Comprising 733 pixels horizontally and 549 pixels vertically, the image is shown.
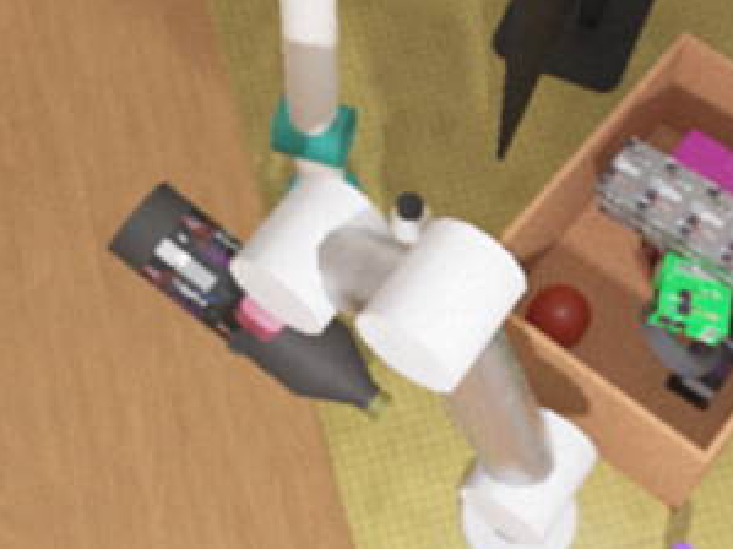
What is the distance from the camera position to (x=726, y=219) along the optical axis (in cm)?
127.8

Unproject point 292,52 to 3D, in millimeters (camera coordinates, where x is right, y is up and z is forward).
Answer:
(-68, 210, 1243)

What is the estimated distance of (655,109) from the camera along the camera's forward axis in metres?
1.481

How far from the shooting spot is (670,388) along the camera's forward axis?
54.89 inches

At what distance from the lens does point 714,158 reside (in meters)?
1.382

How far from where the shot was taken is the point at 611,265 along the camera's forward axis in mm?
1470

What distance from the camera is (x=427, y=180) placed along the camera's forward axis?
1.532m

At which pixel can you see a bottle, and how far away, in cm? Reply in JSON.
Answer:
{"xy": [212, 295], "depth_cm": 126.8}

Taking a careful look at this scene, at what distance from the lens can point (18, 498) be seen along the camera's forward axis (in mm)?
2145

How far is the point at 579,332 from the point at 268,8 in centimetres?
59.4

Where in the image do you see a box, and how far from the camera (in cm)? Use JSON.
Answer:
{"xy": [692, 219], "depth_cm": 128.7}

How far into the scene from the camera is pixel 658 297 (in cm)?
129.8

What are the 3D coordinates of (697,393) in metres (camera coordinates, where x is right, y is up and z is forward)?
(0.355, -0.128, 1.360)
